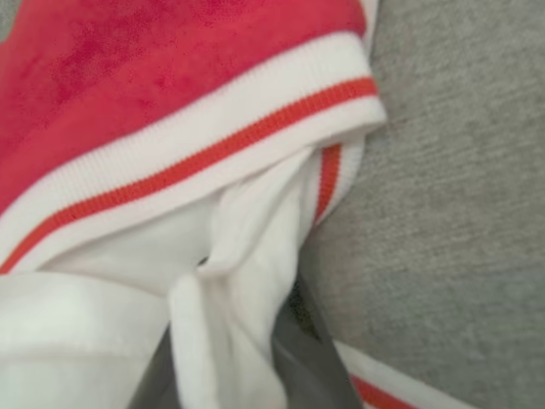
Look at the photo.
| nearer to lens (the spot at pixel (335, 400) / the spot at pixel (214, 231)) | The spot at pixel (335, 400) |
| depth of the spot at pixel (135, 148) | 9 centimetres |
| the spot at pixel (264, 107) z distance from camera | 9 centimetres |
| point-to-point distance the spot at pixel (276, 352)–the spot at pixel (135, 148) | 5 centimetres |
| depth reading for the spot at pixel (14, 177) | 10 centimetres |
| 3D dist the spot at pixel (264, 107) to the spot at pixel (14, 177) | 6 centimetres |
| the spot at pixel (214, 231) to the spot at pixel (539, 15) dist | 7 centimetres |
